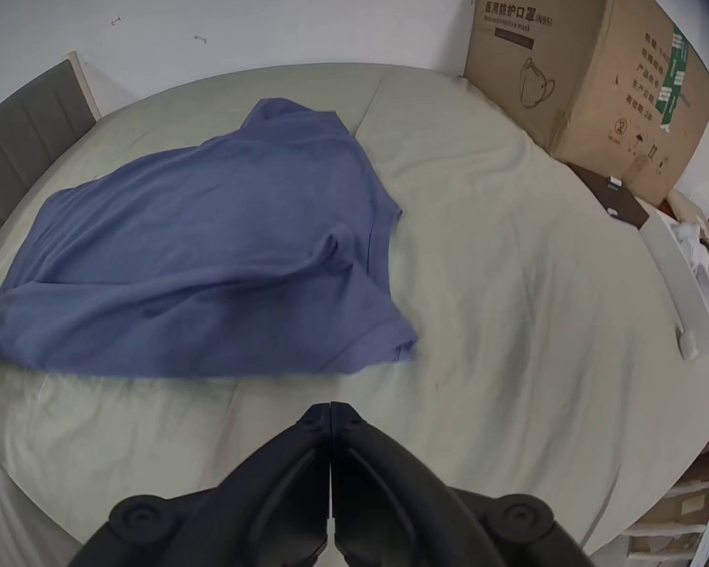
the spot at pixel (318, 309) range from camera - 20.5 cm.
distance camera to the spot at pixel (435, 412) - 17.0 cm.
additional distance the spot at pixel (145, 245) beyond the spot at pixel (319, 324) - 4.3 cm.
